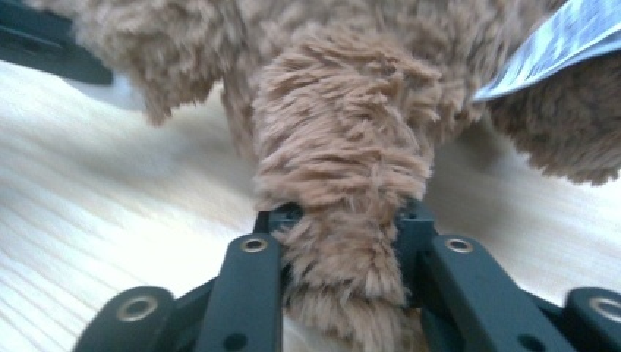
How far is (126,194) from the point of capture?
170 millimetres

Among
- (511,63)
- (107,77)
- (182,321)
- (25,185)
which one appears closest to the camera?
(182,321)

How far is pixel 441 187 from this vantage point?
0.533 ft

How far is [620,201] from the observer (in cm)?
15.3

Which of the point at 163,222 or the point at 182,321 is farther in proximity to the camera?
the point at 163,222

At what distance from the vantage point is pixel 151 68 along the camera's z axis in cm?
10.6

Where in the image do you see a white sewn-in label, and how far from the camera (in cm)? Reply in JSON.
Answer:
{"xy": [563, 44], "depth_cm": 9.5}

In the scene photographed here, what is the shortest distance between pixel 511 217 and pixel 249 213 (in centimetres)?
12.7

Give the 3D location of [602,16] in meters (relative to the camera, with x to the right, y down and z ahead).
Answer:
(0.082, -0.045, 0.089)

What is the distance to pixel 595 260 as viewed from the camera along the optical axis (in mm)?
137

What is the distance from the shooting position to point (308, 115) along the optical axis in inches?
3.27

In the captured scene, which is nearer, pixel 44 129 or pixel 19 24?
pixel 19 24

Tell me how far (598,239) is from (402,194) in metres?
0.127

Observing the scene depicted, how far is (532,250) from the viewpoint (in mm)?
141

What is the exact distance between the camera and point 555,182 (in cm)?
16.0

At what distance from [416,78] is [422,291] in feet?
0.176

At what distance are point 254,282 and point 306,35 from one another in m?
0.066

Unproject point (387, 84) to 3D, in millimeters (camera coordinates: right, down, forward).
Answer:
(20, -23, 80)
